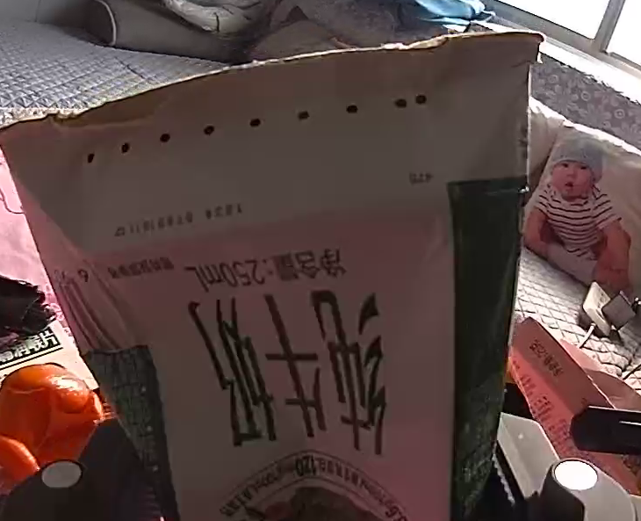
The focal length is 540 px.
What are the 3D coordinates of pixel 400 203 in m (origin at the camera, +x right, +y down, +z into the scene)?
(0.010, -0.007, 0.067)

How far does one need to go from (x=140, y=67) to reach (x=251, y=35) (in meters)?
0.640

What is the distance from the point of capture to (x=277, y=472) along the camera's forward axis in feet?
0.250

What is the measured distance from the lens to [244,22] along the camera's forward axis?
194.2cm

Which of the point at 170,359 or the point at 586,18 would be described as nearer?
the point at 170,359

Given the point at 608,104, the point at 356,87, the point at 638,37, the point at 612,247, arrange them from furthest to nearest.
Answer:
1. the point at 638,37
2. the point at 608,104
3. the point at 612,247
4. the point at 356,87

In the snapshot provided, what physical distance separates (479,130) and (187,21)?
77.46 inches

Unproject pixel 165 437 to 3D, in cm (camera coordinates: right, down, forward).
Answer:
(-2.3, 2.7, 7.7)

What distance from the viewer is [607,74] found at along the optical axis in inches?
59.16

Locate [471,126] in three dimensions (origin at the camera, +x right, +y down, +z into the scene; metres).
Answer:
(0.019, -0.017, 0.066)

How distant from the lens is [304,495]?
77mm

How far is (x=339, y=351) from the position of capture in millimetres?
72

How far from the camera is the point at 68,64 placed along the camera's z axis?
1309 millimetres

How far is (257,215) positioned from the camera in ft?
0.224

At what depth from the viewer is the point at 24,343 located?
299mm

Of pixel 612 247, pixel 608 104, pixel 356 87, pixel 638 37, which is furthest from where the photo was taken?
pixel 638 37

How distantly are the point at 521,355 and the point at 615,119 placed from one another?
1.428 meters

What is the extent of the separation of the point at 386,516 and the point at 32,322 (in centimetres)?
30.1

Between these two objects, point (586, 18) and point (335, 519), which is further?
point (586, 18)

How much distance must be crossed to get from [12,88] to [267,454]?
120.5cm

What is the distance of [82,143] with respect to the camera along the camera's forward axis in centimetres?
6.9

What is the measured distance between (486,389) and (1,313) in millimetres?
324
